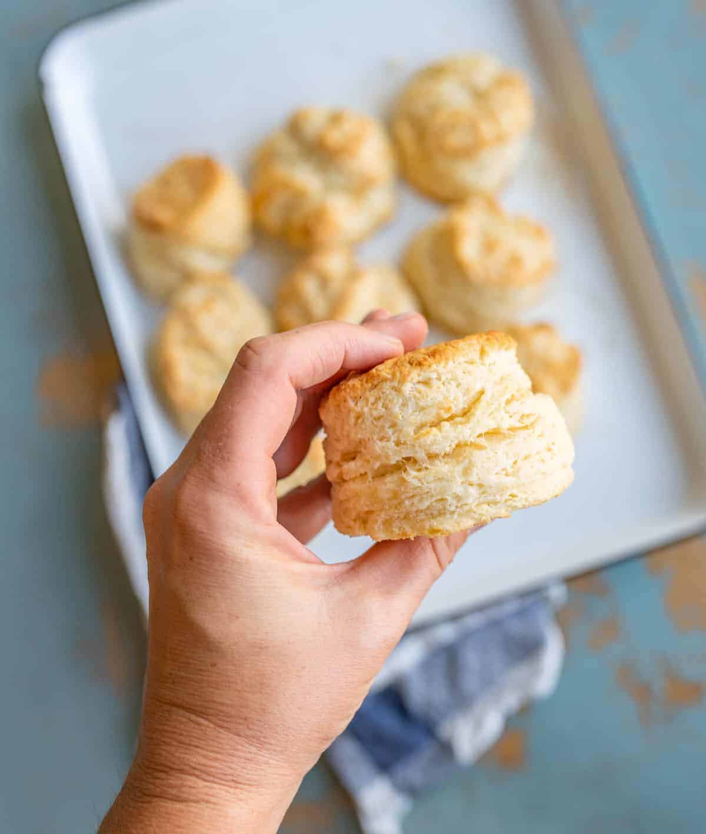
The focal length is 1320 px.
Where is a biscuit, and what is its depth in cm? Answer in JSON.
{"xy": [442, 440], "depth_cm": 32.6}
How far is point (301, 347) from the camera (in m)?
0.34
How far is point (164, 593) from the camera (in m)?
0.33
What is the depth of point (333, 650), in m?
0.33
